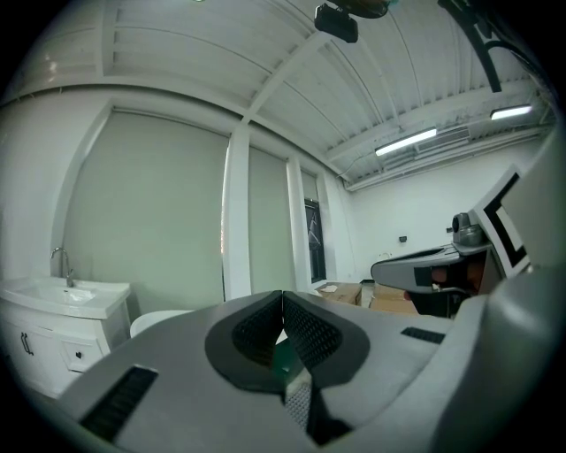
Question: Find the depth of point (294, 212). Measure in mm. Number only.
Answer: 1982

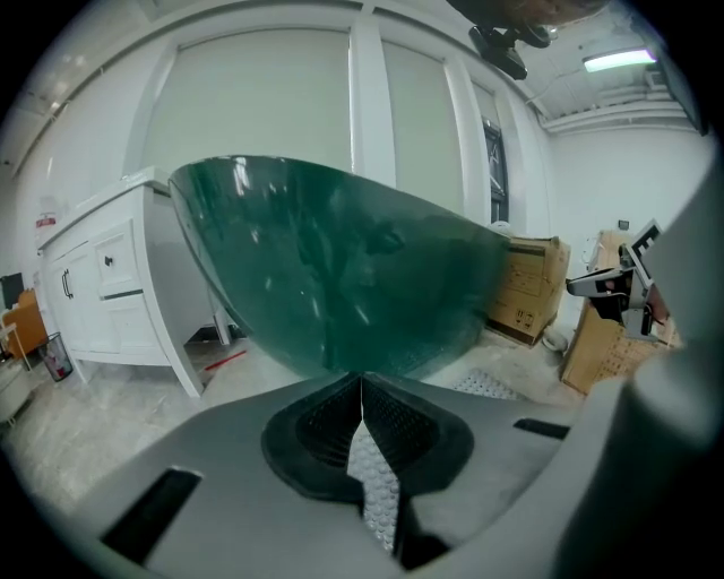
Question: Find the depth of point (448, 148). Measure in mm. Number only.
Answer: 1121

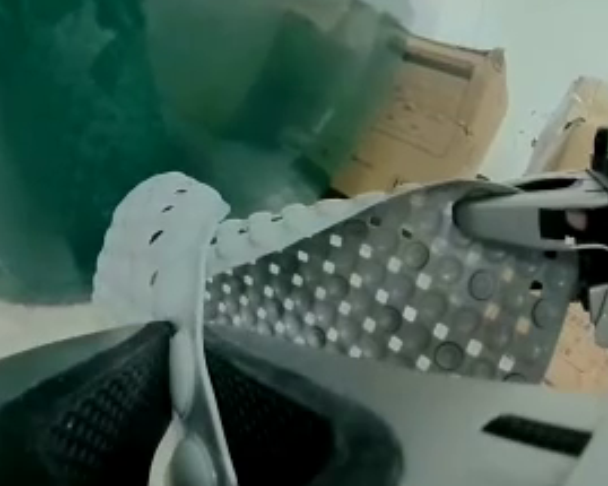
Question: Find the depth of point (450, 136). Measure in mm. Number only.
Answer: 842

